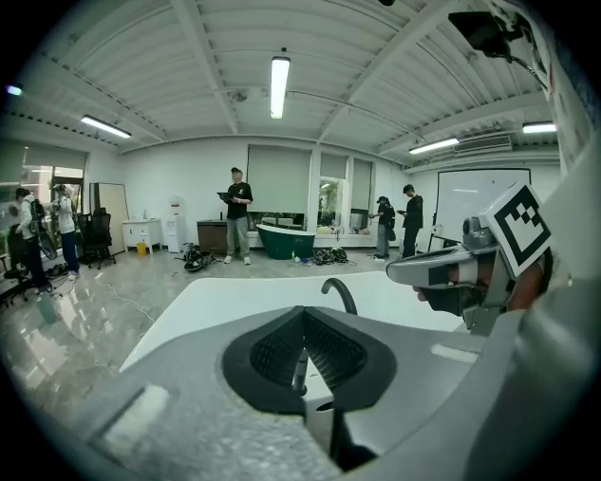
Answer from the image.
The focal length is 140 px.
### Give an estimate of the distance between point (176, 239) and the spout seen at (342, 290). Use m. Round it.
3.6

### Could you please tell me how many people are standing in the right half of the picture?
There are two people standing there.

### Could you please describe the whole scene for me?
This is a fisheye view from a gripper in a bright room with a shiny floor, a white ceiling and windows along the back wall. A white surface with a dark curved spout rising by it lies just beyond the grey gripper. Several people stand further back, and furniture and equipment are set around the room.

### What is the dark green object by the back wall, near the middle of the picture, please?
A bathtub.

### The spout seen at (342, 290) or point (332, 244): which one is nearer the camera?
spout seen at (342, 290)

